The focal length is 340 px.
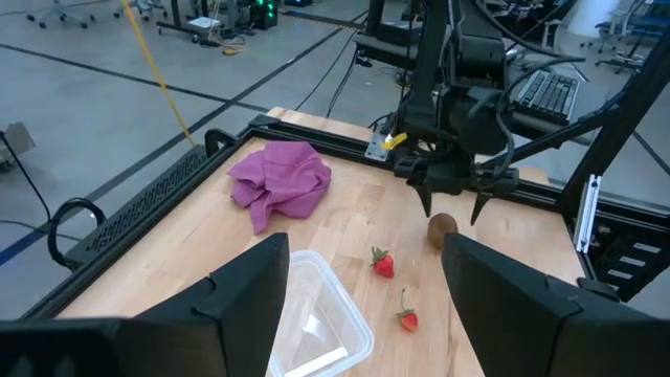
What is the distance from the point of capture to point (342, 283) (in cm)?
51.4

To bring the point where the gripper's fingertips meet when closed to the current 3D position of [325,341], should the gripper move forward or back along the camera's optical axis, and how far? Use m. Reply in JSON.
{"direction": "forward", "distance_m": 0.328}

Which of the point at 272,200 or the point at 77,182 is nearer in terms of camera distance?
the point at 272,200

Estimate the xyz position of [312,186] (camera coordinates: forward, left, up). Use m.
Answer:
(0.653, 0.049, 0.009)

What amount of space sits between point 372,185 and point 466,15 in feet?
1.193

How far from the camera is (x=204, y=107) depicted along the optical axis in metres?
2.810

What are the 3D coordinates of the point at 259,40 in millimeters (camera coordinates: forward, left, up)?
(4523, 1055, 2029)

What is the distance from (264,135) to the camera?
32.34 inches

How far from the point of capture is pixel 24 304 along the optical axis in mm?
1260

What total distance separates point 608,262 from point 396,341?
597 millimetres

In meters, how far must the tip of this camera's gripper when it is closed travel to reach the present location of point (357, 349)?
0.332

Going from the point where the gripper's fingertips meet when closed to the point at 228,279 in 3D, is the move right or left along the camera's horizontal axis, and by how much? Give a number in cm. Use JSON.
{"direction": "left", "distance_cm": 3.3}

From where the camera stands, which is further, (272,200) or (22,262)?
(22,262)

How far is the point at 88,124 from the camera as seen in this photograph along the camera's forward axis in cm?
237.3

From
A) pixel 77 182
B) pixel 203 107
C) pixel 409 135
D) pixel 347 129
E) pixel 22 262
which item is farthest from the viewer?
pixel 203 107

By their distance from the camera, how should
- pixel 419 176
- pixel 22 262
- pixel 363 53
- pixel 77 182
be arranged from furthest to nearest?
pixel 77 182, pixel 22 262, pixel 363 53, pixel 419 176

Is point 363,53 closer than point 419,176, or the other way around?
point 419,176

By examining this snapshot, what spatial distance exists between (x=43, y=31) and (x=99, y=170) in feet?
10.190

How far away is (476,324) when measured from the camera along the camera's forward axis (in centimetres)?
8.6

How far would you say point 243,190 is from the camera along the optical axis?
63.6cm

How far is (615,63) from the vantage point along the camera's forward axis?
12.732 feet

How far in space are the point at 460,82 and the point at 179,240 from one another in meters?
0.478

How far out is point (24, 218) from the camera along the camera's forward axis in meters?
1.590

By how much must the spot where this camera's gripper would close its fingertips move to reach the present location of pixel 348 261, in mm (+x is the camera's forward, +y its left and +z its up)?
(440, -7, -94)

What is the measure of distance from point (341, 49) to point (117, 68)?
2568 mm

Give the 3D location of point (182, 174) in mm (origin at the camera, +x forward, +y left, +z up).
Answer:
(1044, 479, 53)

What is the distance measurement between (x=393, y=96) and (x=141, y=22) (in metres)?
3.655
